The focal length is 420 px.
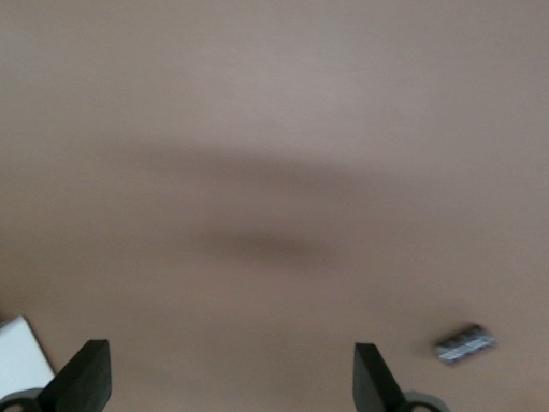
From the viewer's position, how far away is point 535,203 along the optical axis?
19.36 inches

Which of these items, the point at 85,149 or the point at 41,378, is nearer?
the point at 85,149

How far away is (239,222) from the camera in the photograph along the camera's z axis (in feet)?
1.674

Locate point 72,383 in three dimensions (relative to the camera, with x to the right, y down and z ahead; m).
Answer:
(-0.060, 0.053, 0.121)

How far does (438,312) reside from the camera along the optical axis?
525mm

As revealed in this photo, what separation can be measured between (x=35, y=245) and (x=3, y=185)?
8.5cm

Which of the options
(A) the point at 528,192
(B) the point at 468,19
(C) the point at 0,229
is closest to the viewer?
(B) the point at 468,19

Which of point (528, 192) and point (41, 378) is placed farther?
point (41, 378)

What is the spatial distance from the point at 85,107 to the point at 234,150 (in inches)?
7.32

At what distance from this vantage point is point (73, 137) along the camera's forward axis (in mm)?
496

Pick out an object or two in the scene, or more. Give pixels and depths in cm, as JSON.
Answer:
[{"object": "small grey cylinder", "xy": [463, 343], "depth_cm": 51.1}]

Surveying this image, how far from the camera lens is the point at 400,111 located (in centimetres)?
47.6

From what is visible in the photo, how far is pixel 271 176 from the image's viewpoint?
1.631 feet

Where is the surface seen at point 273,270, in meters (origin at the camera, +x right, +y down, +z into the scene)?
(-0.002, 0.081, 0.521)

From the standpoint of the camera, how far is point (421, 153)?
48.5 cm

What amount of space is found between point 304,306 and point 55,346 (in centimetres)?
34.4

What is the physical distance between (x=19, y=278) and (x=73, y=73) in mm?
277

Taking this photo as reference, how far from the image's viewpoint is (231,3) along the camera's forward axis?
0.458 m
